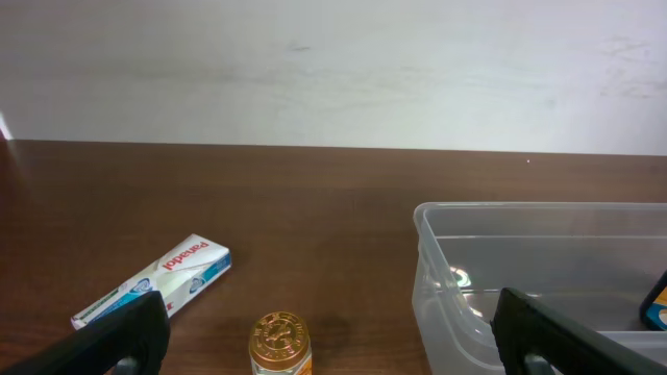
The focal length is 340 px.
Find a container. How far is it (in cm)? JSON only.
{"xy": [577, 253], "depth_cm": 31.4}
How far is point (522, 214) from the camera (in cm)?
29.2
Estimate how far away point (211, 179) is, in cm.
51.7
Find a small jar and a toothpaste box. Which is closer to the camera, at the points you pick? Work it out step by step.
Small jar: at (281, 355), depth ≈ 21.4 cm
Toothpaste box: at (179, 275), depth ≈ 29.9 cm
Depths: 21.4 < 29.9
Closer to the camera: small jar
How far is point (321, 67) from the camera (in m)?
0.58
